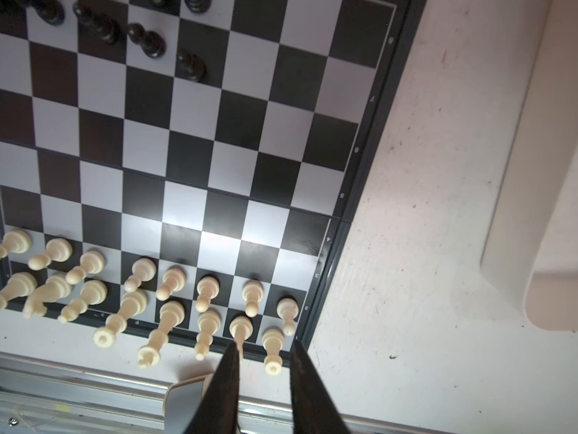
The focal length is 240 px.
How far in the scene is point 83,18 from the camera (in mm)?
110

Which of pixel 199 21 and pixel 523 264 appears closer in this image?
pixel 199 21

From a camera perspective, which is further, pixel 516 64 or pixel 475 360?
pixel 475 360

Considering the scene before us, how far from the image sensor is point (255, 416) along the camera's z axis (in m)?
0.247

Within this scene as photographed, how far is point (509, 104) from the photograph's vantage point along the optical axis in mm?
173

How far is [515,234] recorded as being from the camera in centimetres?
17.6

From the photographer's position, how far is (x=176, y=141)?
0.142 metres

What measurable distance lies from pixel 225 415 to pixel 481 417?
0.322 meters

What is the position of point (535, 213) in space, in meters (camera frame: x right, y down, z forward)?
(0.146, -0.002, 0.163)

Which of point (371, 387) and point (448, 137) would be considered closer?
point (448, 137)

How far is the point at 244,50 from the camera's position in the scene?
0.431 feet

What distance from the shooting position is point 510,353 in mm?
240

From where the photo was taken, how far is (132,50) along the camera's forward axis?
0.412 feet

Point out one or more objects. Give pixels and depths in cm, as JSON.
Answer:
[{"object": "corner rook", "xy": [273, 346], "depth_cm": 18.1}]

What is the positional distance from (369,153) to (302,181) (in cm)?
4.3

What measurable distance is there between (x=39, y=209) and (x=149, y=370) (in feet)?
0.546

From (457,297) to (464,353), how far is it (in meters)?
0.059

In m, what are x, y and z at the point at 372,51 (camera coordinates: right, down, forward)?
(0.045, -0.085, 0.138)
